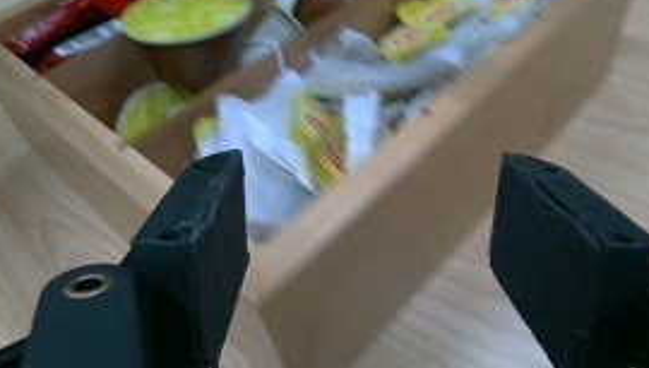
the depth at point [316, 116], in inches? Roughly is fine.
7 in.
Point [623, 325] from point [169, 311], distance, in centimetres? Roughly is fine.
6 cm.
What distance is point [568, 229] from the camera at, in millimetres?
77 mm.
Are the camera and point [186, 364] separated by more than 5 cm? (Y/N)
Y.
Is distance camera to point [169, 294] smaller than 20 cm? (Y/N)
Y.
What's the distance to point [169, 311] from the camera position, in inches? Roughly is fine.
3 in.
